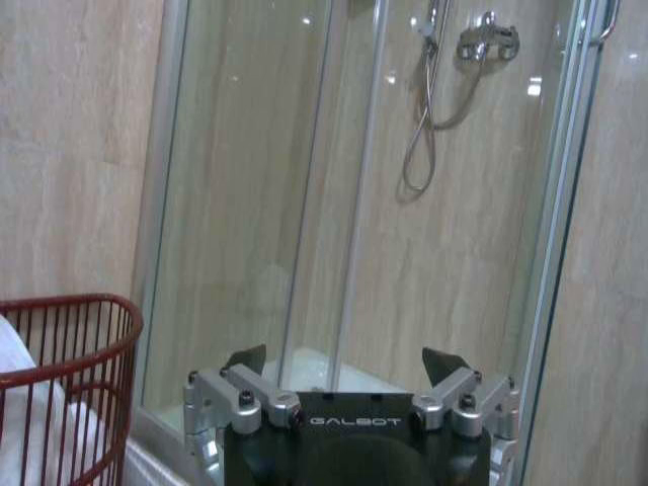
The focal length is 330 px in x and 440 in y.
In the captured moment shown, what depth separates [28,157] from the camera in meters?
0.55

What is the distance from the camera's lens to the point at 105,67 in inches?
24.97

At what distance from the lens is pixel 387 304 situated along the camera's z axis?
1366 millimetres

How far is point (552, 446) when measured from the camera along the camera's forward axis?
3.702 ft

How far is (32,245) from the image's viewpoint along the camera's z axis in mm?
573

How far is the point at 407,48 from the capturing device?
132.3cm

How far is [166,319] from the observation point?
0.76 meters

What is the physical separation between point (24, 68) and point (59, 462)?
460mm

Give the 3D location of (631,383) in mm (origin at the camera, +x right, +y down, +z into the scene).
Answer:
(958, 334, 1049)

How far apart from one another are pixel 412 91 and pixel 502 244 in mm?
576

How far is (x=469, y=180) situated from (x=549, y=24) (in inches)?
18.42

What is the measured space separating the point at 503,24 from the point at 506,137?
12.83 inches

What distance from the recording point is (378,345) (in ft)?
4.52

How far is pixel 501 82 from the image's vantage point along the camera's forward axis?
1.24 meters

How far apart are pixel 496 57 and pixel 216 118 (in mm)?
1062

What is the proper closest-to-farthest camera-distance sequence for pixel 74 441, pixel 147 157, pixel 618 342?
pixel 74 441 < pixel 147 157 < pixel 618 342

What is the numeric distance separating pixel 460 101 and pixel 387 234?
1.568 feet

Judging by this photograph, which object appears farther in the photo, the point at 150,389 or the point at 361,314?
the point at 361,314

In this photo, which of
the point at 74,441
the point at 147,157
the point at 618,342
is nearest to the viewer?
the point at 74,441

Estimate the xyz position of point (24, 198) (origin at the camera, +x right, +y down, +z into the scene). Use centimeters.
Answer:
(-51.2, -5.5, 55.6)

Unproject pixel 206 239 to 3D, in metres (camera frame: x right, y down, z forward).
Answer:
(-0.270, -0.007, 0.728)

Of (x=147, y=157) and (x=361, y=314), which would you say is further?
(x=361, y=314)

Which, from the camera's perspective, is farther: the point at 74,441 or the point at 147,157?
the point at 147,157
